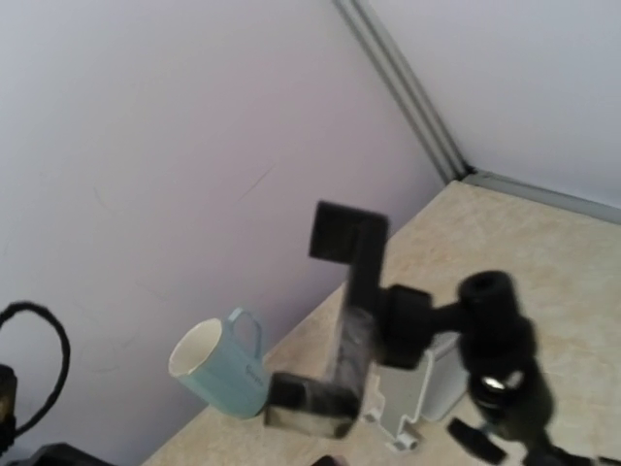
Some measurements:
**How far apart are point [303, 149] and point [205, 186] in real space, point to point?**
Looks like 142 mm.

**Depth estimate for point [303, 149], please.**
669 mm from the camera.

**Report the depth value at point [234, 19].**
It's 590 mm away.

**does point [114, 301] sit further than 300 mm away from the lens**
Yes

